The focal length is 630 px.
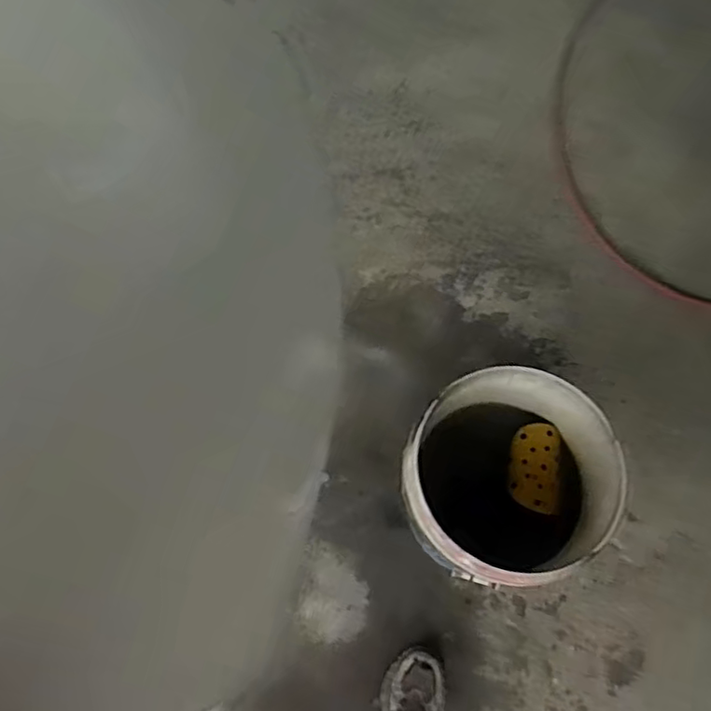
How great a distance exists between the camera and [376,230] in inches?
56.49

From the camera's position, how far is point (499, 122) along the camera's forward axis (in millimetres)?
1464

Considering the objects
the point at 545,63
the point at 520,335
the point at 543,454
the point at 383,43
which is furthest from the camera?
the point at 383,43

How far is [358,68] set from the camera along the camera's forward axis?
1594mm

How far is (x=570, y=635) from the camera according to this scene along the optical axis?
1.135m

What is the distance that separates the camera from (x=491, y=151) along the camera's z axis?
1.432 m

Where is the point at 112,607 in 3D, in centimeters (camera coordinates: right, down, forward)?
(-20.3, 21.1, 52.7)

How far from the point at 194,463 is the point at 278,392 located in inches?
4.01

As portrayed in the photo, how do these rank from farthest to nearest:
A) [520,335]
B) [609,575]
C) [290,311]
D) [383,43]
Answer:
[383,43] → [520,335] → [609,575] → [290,311]

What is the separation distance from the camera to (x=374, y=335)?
139.1cm

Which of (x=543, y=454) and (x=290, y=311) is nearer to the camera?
(x=290, y=311)

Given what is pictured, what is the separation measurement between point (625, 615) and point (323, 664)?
55.7 centimetres

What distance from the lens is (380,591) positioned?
3.947ft

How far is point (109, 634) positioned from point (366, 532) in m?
0.746

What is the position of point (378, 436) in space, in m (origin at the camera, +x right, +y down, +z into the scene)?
(0.044, 0.155, 1.207)

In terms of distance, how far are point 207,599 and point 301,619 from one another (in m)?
0.618

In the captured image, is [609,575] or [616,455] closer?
[616,455]

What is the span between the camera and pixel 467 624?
3.742 feet

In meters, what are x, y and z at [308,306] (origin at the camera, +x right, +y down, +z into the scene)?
(-0.045, -0.047, 0.607)

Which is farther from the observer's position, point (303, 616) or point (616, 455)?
point (303, 616)

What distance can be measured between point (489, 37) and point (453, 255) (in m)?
0.615

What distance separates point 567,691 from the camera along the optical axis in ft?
3.674

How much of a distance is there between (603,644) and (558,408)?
1.566 feet
